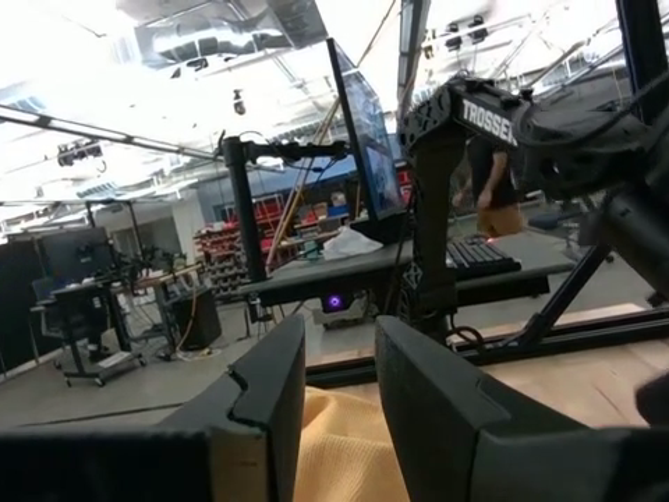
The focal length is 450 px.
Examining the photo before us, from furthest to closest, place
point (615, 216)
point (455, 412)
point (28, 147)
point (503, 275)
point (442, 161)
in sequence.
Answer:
point (28, 147) > point (503, 275) > point (442, 161) > point (615, 216) > point (455, 412)

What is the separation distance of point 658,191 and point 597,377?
17.42 inches

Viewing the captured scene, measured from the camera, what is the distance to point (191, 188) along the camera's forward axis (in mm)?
5135

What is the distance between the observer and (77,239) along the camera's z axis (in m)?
4.525

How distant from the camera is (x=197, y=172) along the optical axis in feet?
16.901

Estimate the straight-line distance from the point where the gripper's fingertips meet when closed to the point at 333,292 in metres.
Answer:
1.094

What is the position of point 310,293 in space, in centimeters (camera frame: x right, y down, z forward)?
(-6.8, 11.4, 120.6)

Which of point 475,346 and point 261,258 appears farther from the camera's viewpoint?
point 261,258

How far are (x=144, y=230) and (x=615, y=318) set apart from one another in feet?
16.405

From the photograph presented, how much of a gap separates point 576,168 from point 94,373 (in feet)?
14.336

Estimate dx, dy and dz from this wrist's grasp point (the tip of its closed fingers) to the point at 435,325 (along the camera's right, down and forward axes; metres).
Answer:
(0.158, 0.099, 0.624)

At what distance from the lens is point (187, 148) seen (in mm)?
5026

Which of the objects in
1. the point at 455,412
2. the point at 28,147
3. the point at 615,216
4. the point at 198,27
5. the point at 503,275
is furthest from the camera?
the point at 28,147

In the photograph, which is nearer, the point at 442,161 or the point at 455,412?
the point at 455,412

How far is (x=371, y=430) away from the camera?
51.3cm

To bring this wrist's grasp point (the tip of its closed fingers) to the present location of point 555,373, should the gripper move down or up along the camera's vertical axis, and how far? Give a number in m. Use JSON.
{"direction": "down", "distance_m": 0.162}

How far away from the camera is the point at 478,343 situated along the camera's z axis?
795 millimetres

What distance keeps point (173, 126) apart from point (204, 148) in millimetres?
409

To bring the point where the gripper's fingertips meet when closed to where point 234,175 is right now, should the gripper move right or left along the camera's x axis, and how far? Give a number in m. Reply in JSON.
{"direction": "left", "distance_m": 0.263}

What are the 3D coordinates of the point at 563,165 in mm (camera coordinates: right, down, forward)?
(171, -64, 351)

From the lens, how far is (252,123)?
16.147 feet

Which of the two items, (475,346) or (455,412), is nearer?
(455,412)

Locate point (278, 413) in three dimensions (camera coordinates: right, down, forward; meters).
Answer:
(-0.008, 0.023, 0.063)

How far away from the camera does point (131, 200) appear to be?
5.013 metres

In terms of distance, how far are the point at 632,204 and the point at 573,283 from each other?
497 millimetres

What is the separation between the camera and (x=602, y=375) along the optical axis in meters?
0.656

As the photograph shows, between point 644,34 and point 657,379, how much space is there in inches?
20.56
